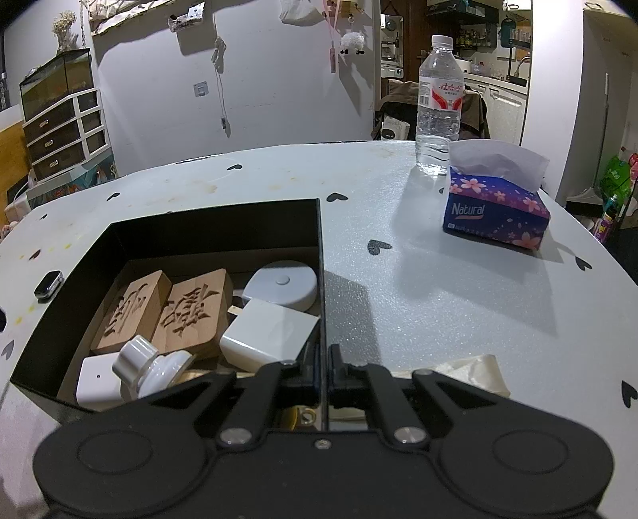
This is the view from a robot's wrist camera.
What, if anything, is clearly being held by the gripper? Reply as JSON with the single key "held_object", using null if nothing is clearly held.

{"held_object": null}

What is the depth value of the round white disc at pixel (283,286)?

22.0 cm

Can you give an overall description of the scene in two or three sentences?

A white table decorated with dark hearts holds an open black box containing wooden blocks and several white items, with a clear water bottle and a pack of tissues farther back. A black gripper reaches in from the bottom of the view. Behind the table are a pale wall, a small set of drawers on the left and a kitchen area on the right.

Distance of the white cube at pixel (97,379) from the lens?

14.3 cm

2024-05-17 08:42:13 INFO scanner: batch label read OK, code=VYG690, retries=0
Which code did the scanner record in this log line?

VYG690

